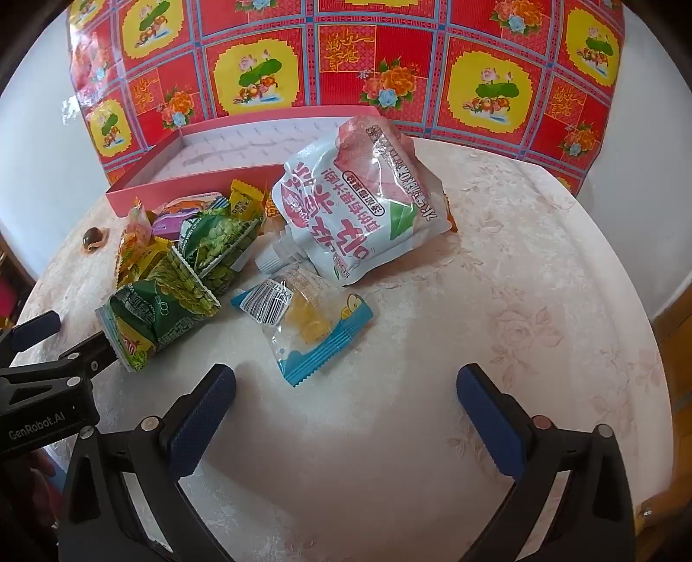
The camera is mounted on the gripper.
By my estimate, the point at (200, 220) is 13.6 centimeters from the camera.
Looking through the camera, the point at (343, 317) is about 11.8 centimeters away.
Measured from the camera, the point at (159, 348) is 11.6 centimeters away.
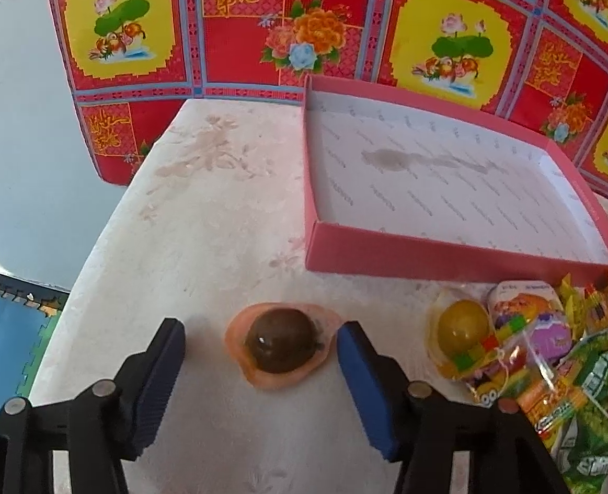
By my estimate, the point at (369, 279) is 15.7 centimeters from the camera.
Looking through the camera, the point at (348, 268) is about 15.3 centimeters away.
Measured from the camera, the point at (397, 305) is 15.0 centimeters away.
